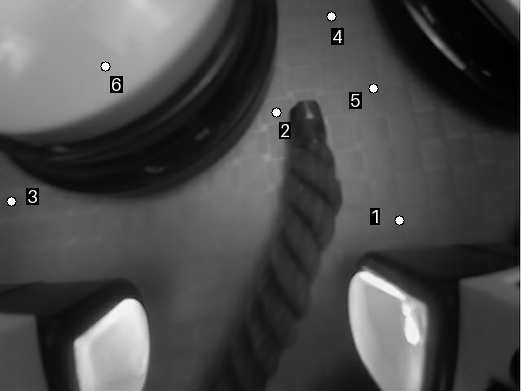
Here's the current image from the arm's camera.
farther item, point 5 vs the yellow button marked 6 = point 5
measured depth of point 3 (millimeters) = 85
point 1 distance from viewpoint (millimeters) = 84
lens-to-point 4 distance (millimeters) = 88
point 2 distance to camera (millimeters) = 86
